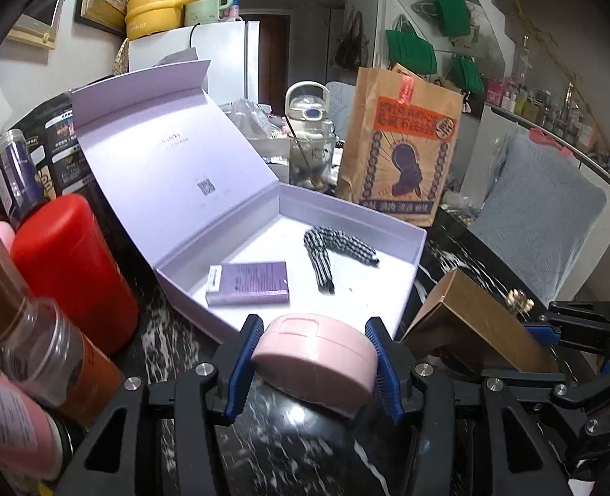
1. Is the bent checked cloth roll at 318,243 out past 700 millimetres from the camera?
no
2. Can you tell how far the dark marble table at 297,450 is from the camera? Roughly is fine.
151 millimetres
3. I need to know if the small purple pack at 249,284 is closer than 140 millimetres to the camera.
no
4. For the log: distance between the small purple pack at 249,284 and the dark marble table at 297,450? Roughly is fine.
172 millimetres
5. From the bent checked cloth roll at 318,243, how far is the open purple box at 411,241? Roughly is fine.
120 millimetres
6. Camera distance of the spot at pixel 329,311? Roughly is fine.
259 millimetres
